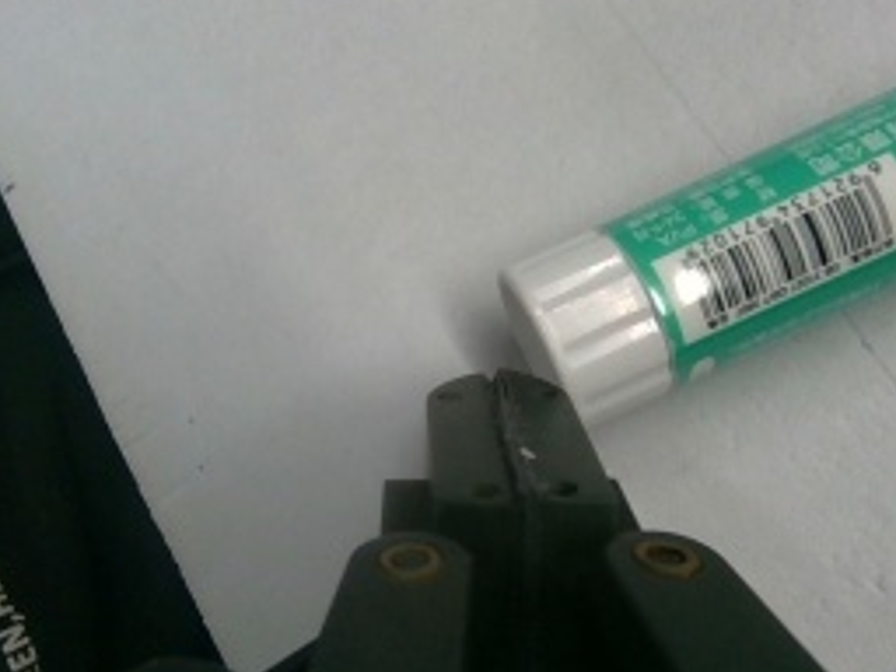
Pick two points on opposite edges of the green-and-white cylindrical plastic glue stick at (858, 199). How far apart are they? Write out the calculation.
Physical span ≈ 2.2 cm
Edge pixels: (824, 125), (895, 277)
Span in pixels = sqrt((895 - 824)^2 + (277 - 125)^2) = 168 px
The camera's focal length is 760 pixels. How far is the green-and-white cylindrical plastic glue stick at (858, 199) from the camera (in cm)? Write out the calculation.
Depth = focal length * physical span / span in pixels = 760 * 2.2 / 168 = 10.0 cm
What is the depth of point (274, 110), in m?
0.14
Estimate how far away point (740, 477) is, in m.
0.12
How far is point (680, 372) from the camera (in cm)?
9.9
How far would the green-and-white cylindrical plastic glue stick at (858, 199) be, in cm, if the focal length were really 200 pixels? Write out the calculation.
Depth = focal length * physical span / span in pixels = 200 * 2.2 / 168 = 2.6 cm
